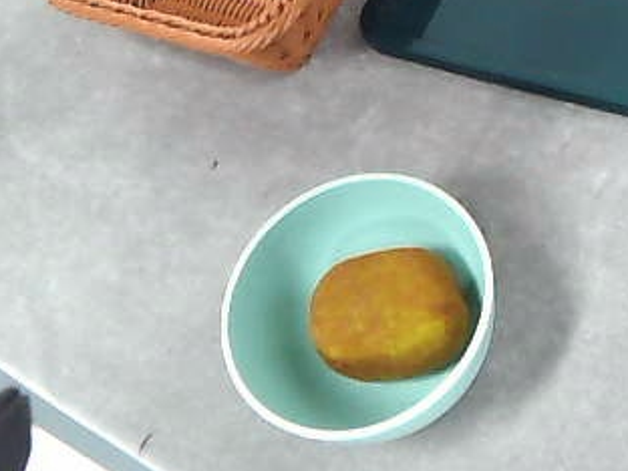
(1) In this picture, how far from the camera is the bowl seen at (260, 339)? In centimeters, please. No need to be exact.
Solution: Around 41 cm.
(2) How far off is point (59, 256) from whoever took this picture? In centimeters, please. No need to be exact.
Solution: I'd say 53 cm.
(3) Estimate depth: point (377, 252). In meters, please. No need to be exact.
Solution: Close to 0.40 m.
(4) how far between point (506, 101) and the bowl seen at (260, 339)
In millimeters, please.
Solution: 175 mm or so.
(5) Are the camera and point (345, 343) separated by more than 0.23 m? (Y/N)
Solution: Y
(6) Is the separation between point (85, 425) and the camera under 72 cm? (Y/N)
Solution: Y
